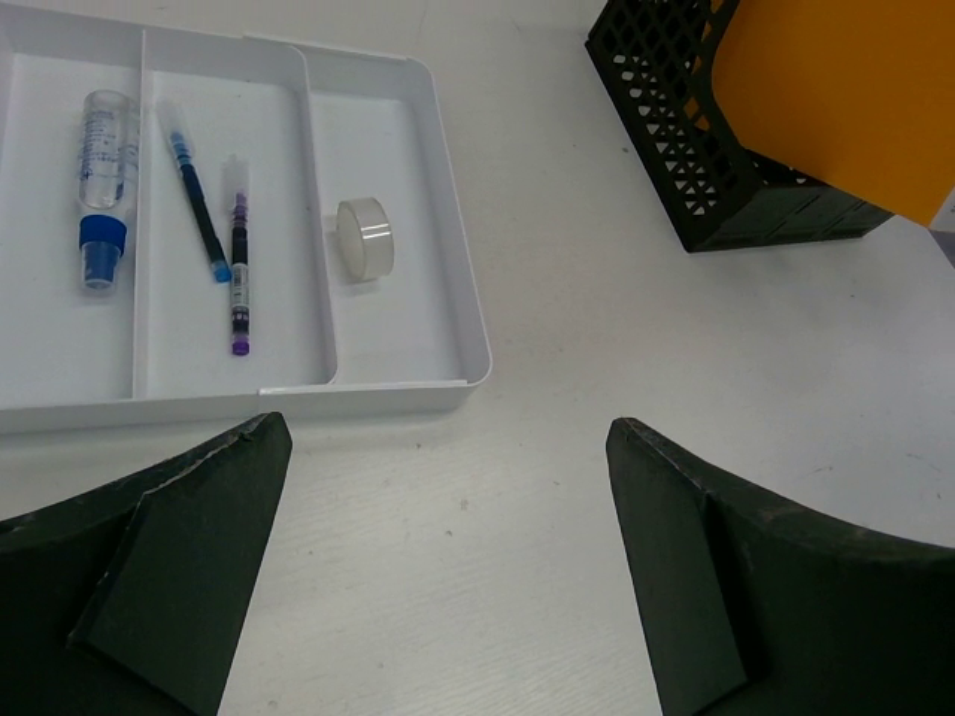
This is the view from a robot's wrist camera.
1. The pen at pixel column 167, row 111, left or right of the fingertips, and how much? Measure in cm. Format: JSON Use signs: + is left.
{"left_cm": 20.0}
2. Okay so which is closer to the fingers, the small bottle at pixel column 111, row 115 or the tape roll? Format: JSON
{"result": "tape roll"}
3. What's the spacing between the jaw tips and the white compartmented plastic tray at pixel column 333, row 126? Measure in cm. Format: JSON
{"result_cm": 36.4}
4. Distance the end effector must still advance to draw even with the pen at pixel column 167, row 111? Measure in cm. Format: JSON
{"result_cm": 29.9}
